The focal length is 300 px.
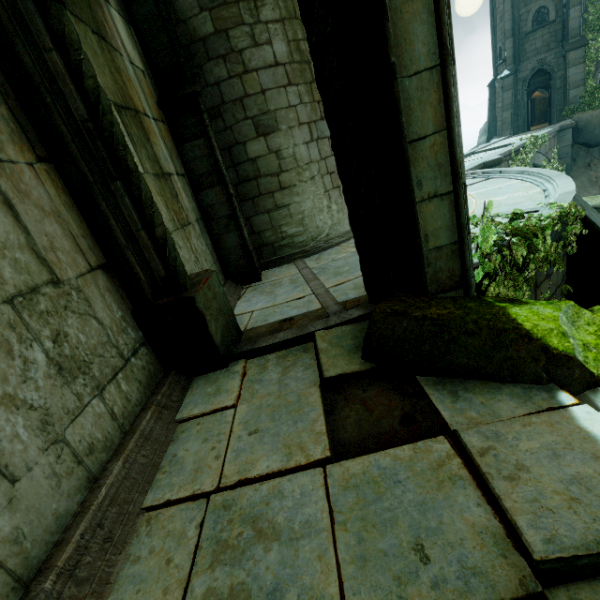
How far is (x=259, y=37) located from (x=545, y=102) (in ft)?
96.6

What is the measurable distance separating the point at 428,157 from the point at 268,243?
16.8 ft

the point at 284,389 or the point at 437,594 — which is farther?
the point at 284,389

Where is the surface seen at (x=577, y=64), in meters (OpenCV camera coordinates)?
(16.62, -14.10, 17.94)

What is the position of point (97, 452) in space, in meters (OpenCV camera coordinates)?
(-1.50, 1.13, 2.23)

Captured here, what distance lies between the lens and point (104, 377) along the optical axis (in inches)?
98.5

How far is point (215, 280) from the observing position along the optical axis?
12.5 ft

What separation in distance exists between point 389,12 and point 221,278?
5.05 m

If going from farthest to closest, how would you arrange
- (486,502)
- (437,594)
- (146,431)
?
(146,431), (486,502), (437,594)

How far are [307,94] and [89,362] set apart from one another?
6.95 m

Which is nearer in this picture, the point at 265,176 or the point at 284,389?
the point at 284,389

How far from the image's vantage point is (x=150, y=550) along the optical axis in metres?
1.79

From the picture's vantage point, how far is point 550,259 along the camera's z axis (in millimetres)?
4309

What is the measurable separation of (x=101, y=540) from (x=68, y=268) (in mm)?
1968

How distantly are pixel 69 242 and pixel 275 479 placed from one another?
2525mm

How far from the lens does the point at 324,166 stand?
23.8 feet

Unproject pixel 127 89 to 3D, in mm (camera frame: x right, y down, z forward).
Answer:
(-2624, -3193, 4551)

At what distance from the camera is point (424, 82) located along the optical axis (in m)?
2.49

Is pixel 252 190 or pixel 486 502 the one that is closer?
pixel 486 502

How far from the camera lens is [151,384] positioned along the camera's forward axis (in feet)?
10.1

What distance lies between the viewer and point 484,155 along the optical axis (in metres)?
16.4

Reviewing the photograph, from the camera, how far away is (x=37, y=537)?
66.6 inches

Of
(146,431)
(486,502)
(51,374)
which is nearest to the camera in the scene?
(486,502)
